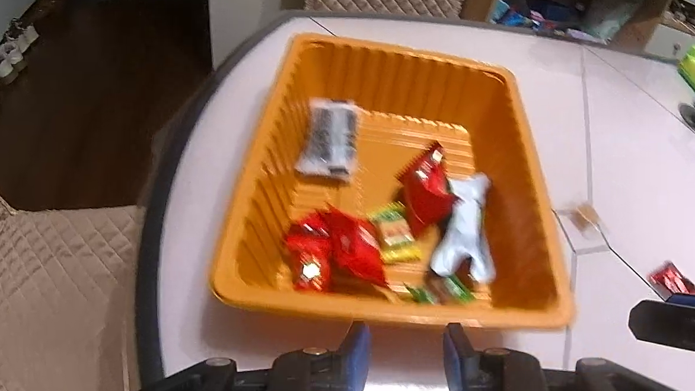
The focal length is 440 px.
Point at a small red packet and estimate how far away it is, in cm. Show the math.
Pixel: (428, 200)
Endpoints: (403, 195), (448, 183)
Size in pixels = sqrt((448 - 403)**2 + (195 - 183)**2) = 47 px
Physical size ~ 3.6 cm
Distance from the camera = focal length * physical size / size in pixels = 440 * 3.6 / 47 = 33.7 cm
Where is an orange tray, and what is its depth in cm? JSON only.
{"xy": [415, 99], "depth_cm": 42.5}
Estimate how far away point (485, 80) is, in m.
0.414
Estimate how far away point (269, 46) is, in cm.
47.5
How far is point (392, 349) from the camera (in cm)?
29.6
